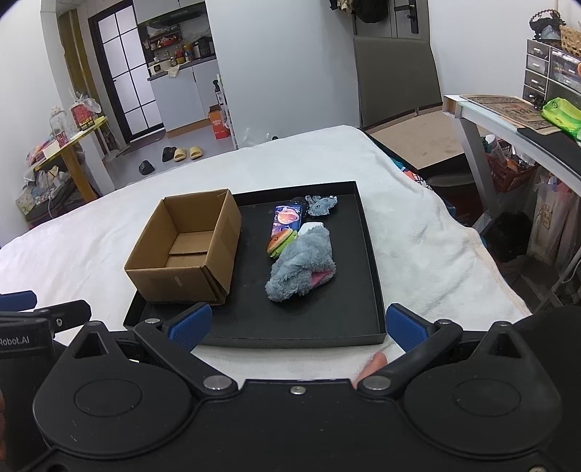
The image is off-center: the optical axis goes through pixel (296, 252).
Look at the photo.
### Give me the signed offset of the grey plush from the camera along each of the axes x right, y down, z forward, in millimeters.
(4, 38, 373)

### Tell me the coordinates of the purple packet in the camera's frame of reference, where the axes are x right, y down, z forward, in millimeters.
(-22, -40, 500)

